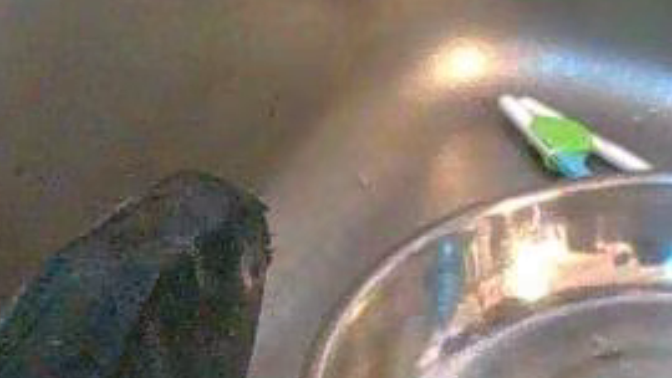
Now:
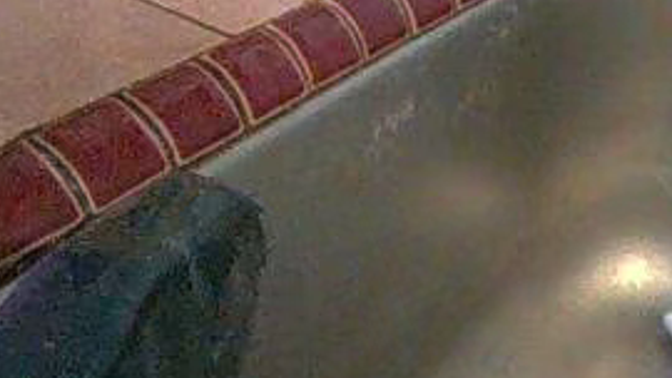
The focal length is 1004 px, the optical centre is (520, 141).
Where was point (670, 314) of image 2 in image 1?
[504, 97]
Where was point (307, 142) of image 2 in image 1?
out of view
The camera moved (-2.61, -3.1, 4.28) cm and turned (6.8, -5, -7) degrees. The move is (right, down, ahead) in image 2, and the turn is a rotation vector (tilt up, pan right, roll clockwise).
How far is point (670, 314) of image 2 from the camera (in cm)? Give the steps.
Same point in image 1: (504, 97)
Lens distortion: small
Without the rotation = (504, 97) rotated by (-6.8, 5, 7) degrees = (590, 220)
Disparity in y = 220 - 314 = -94 px
Pixels from centre = 220 - 141 = 79 px
Depth = (focal length * move down - pixels from centre * move ahead) / disparity = (1004 * (-3.1) - 79 * 4.28) / (-94) = (-3112.4 - 338.12) / (-94) = -3450.52 / (-94) = 36.7 cm
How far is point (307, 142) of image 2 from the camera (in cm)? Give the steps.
Same point in image 1: out of view, so can't triangulate
Estimated depth: about 21.5 cm
